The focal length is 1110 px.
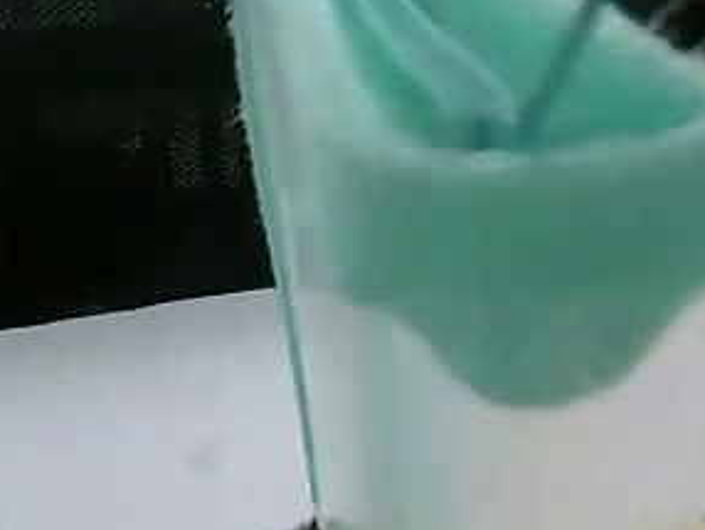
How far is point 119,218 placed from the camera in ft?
2.022

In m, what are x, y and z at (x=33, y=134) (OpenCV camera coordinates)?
(-0.160, -0.065, 0.573)

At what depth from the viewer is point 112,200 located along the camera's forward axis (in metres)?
0.610

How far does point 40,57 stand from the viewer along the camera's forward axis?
0.547 meters

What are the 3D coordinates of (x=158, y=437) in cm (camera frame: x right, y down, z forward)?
(-7.0, 6.3, 40.3)

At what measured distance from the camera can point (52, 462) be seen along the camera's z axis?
0.392 meters

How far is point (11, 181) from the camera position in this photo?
588mm

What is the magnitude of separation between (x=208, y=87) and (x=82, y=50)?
0.218 ft

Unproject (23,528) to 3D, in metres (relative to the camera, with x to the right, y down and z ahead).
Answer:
(-0.107, 0.086, 0.362)

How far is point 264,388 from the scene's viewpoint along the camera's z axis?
42.8 centimetres

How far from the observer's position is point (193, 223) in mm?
630

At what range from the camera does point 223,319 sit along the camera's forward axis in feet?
1.561

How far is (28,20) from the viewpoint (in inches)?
21.02
